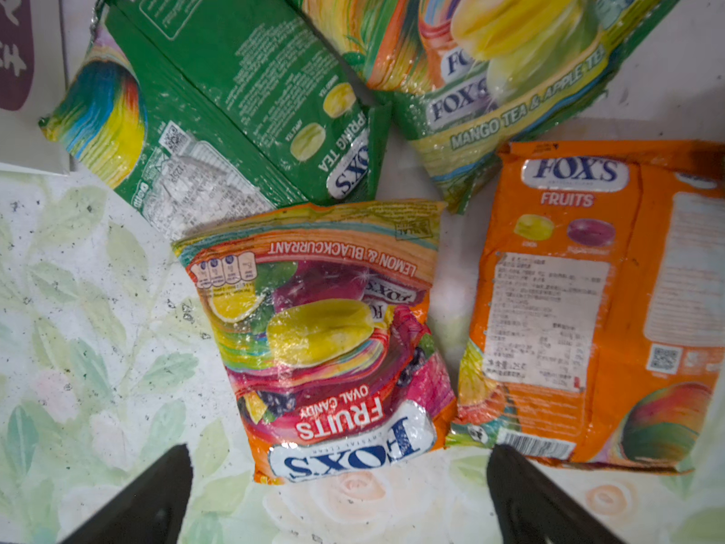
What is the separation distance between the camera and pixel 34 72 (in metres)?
0.150

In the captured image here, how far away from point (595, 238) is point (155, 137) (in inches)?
8.08

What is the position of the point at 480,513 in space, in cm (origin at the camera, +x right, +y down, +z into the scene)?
(7.6, 14.7, 19.9)

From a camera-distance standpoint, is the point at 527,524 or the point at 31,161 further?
the point at 31,161

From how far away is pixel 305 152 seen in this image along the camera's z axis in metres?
0.143

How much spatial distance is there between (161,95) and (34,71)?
3.38 inches

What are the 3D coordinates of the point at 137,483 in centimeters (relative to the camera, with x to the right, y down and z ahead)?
(-5.6, 4.9, 6.9)

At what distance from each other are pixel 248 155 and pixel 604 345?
183 millimetres

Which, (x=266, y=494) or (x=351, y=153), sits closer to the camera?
(x=351, y=153)

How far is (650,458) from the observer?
0.161m

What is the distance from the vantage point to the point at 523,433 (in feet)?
0.502

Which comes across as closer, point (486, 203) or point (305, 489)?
point (486, 203)

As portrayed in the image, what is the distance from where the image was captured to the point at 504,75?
5.16 inches

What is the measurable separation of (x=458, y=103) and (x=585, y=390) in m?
0.136

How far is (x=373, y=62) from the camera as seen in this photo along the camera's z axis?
138 millimetres

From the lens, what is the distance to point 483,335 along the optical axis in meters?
0.152

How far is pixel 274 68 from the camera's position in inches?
5.28
